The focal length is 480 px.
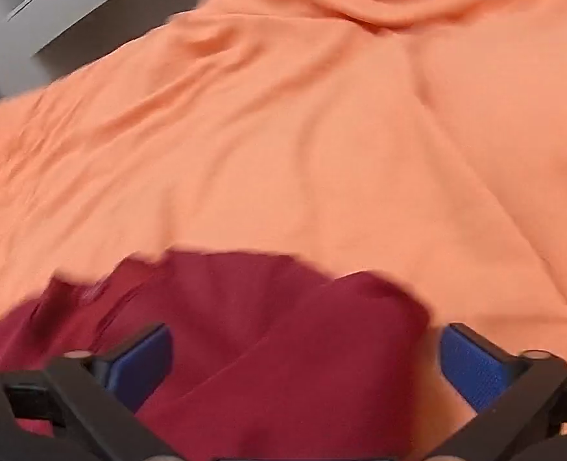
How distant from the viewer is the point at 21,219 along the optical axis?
705mm

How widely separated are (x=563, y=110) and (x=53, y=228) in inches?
22.24

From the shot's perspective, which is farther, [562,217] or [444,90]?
[444,90]

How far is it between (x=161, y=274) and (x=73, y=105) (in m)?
0.81

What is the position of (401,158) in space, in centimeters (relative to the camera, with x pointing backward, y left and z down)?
(-30.7, -7.8, -4.7)

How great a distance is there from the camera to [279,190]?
362mm

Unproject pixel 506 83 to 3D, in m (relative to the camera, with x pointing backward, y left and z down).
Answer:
(-0.287, -0.148, -0.098)

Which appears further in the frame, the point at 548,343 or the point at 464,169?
the point at 464,169

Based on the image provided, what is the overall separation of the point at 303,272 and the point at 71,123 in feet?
2.73

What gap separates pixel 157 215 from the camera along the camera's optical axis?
434mm

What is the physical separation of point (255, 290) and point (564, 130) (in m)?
0.19

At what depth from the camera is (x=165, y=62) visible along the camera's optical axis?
730 mm

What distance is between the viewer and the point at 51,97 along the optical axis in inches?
42.55

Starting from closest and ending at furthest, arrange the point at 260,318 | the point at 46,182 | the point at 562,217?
the point at 562,217 → the point at 260,318 → the point at 46,182

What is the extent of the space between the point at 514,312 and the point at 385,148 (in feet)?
0.55

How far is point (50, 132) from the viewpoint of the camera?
98.2 centimetres

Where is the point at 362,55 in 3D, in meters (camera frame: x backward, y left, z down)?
(-0.516, -0.089, -0.198)

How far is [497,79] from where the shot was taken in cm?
29.5

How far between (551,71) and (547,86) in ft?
0.07

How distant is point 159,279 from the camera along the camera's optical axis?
0.33 metres

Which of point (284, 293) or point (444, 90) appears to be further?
point (444, 90)

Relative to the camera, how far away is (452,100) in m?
0.31

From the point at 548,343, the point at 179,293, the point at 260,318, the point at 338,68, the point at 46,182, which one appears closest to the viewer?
the point at 548,343
